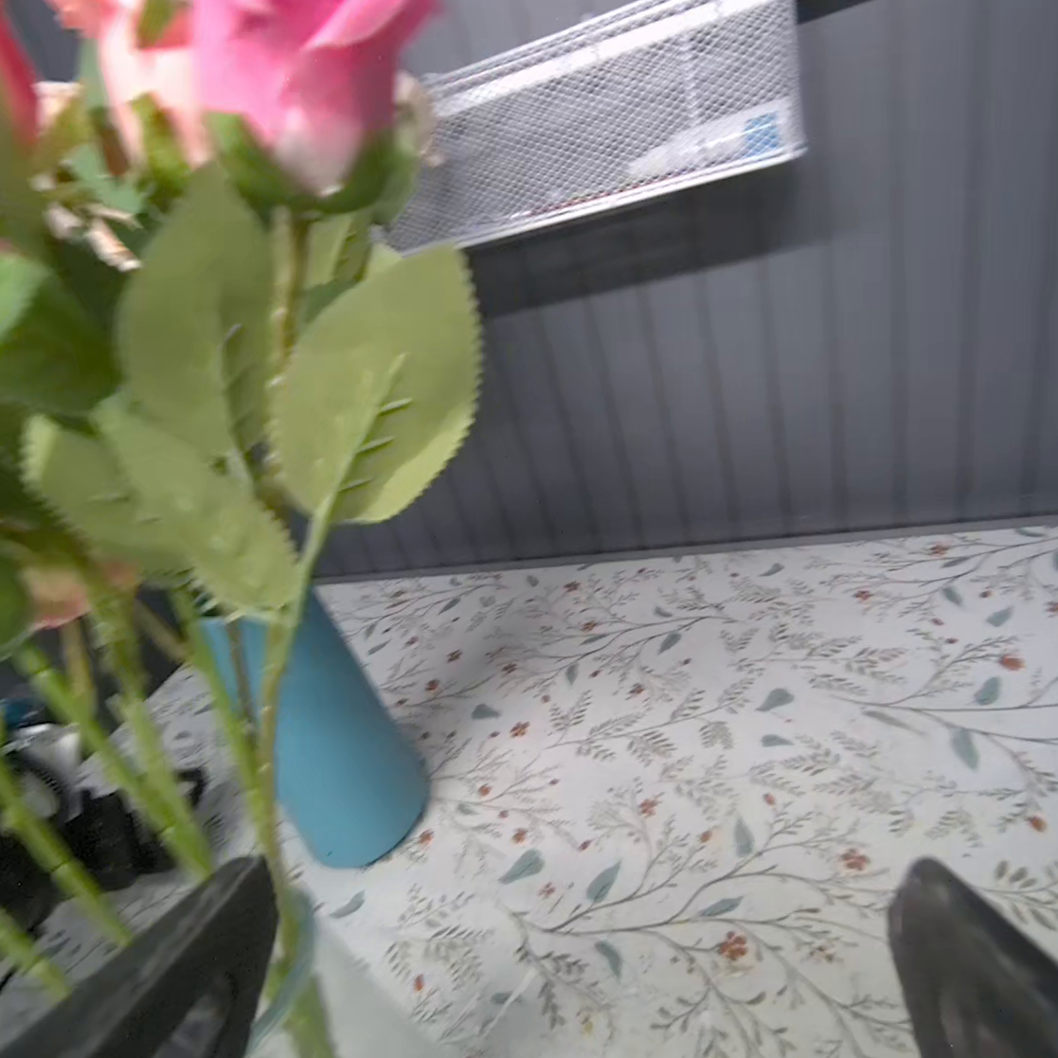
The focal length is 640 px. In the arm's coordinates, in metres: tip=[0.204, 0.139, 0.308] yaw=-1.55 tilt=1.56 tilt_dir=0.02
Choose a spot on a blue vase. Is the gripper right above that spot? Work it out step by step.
Blue vase: pixel (349, 765)
Where the gripper would land: below the picture
Gap right in the picture: about -0.219 m
Gap up in the picture: about 0.266 m
Picture right, in the arm's axes = (cos(yaw), sin(yaw)) = (cos(-1.55), sin(-1.55)) = (0.021, -1.000)
Picture up, in the arm's axes = (-sin(yaw), cos(yaw)) = (1.000, 0.021)
Move = gap right * picture right + gap up * picture up = -0.219 * (0.021, -1.000) + 0.266 * (1.000, 0.021) = (0.261, 0.225) m
Goal = tip + move = (0.204, 0.139) + (0.261, 0.225) = (0.465, 0.364) m
Distance to move = sqrt(0.261^2 + 0.225^2) = 0.345 m
Lined up (within 0.02 m)? 0.345 >= 0.02, so no
